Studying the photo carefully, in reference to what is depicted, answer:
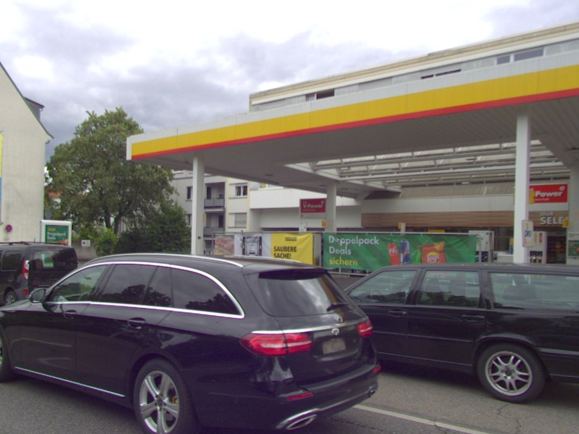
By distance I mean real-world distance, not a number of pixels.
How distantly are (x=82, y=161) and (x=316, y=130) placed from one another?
1292 inches

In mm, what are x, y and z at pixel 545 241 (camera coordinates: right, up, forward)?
(9321, -925, 19662)

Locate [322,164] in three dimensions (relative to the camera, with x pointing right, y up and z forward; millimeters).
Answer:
(1407, 2263, 22409)

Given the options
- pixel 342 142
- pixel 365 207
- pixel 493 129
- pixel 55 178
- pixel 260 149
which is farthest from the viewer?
pixel 55 178

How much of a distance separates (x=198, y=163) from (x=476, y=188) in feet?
51.4

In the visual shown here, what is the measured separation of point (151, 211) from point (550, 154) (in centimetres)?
3235

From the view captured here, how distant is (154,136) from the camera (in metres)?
17.8

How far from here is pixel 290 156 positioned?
19519 millimetres

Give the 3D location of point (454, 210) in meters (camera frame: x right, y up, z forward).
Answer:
(8.89, 0.35, 28.70)

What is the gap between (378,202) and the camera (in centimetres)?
3120

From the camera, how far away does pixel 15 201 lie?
35888mm

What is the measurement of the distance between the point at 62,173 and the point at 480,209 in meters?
30.4

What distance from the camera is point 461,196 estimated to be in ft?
93.9

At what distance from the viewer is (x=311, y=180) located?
25.5 meters

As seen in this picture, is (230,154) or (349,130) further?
(230,154)

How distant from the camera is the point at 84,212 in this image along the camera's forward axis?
124 feet

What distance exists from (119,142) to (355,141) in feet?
91.2

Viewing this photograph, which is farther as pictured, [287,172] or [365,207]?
[365,207]

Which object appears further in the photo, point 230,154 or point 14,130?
point 14,130

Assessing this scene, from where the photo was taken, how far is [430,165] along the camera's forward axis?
2247 cm

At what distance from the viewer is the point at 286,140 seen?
16.7m

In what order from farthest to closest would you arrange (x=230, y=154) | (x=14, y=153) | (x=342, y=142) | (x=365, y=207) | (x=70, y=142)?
1. (x=70, y=142)
2. (x=14, y=153)
3. (x=365, y=207)
4. (x=230, y=154)
5. (x=342, y=142)

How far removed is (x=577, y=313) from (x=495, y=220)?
2360 cm
